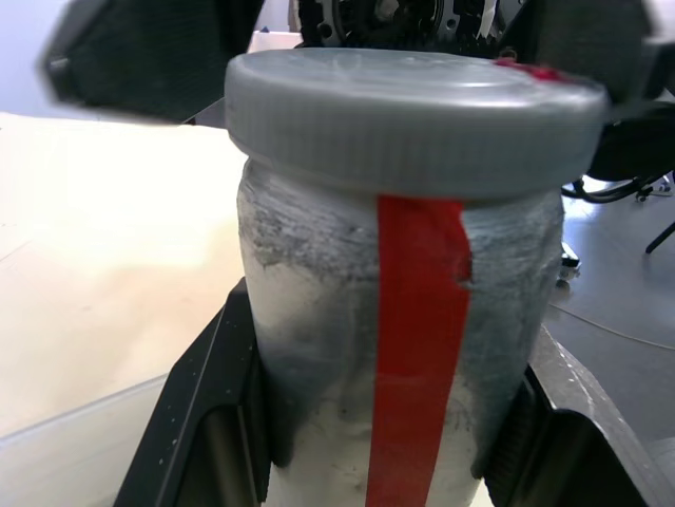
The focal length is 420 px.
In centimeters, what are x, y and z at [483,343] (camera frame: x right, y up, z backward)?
(2.0, -1.2, -5.5)

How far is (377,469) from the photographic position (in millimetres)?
62

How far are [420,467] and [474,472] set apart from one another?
0.01 metres

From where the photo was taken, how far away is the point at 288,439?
2.61 inches

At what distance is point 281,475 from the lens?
72mm

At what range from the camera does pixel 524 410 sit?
0.198 ft

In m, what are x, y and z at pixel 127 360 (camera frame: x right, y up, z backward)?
(-0.122, -0.062, -0.246)

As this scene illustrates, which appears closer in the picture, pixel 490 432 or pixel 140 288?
pixel 490 432

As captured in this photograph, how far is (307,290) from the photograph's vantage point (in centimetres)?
5.5

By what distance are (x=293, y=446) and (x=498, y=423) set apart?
1.25 inches

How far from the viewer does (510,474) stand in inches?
2.50

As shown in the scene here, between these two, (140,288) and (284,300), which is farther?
(140,288)

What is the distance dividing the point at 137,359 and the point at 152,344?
0.01 meters

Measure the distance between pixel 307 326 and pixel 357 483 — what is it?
0.03 meters

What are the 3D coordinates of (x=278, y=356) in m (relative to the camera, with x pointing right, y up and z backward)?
(-0.008, -0.014, -0.060)

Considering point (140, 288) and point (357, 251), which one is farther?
point (140, 288)

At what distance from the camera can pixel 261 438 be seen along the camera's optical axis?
0.214 ft

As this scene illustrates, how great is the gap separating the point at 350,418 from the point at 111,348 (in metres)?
0.24

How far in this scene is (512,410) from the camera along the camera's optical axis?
0.06 m

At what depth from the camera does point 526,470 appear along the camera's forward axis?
0.06 m
